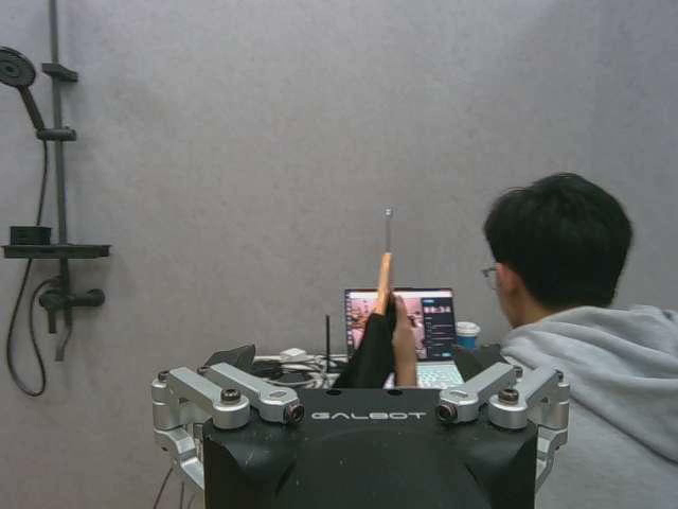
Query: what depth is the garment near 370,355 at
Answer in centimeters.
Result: roughly 53.5 centimeters
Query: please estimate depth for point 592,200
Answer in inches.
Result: roughly 22.4 inches
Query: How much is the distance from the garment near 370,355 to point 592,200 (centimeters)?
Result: roughly 37.4 centimeters
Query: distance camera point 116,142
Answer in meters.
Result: roughly 1.364 meters
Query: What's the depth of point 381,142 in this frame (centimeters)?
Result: roughly 143.9 centimeters
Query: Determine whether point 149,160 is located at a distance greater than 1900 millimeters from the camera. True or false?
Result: false
